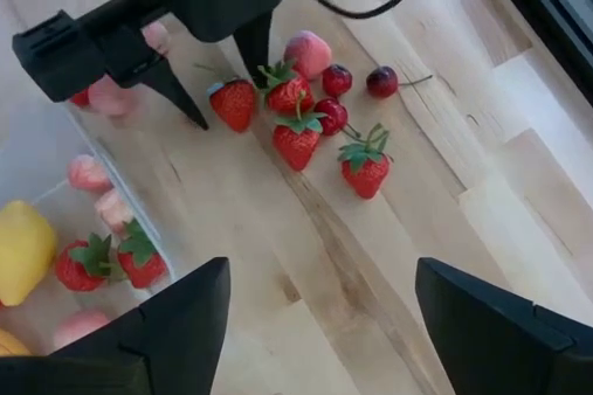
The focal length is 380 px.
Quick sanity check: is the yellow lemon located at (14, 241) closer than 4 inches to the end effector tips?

no

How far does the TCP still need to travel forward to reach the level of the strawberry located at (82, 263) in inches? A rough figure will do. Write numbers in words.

four inches

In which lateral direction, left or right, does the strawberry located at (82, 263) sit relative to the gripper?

left

